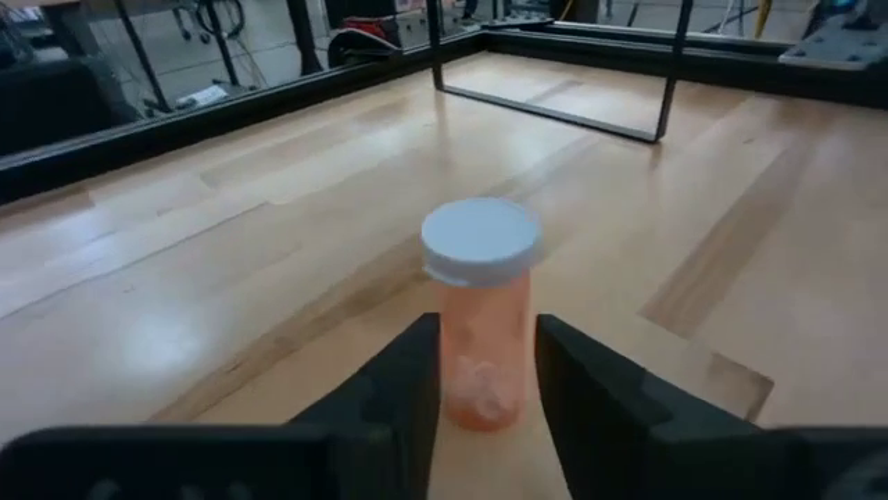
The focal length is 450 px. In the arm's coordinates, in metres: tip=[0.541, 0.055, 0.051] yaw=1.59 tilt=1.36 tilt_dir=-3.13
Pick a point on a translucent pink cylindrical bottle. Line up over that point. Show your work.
Translucent pink cylindrical bottle: at (480, 334)
Going straight down, the gripper lands at: (489, 332)
Gap right in the picture: about -0.003 m
Gap up in the picture: about -0.008 m
Picture right, in the arm's axes = (cos(yaw), sin(yaw)) = (cos(1.59), sin(1.59)) = (-0.019, 1.000)
Picture up, in the arm's axes = (-sin(yaw), cos(yaw)) = (-1.000, -0.019)
Move = gap right * picture right + gap up * picture up = -0.003 * (-0.019, 1.000) + (-0.008) * (-1.000, -0.019) = (0.008, -0.003) m
Goal = tip + move = (0.541, 0.055) + (0.008, -0.003) = (0.549, 0.052) m
Length of the move = sqrt(0.008^2 + (-0.003)^2) = 0.009 m
Lined up before moving (within 0.02 m)? 0.009 < 0.02, so yes
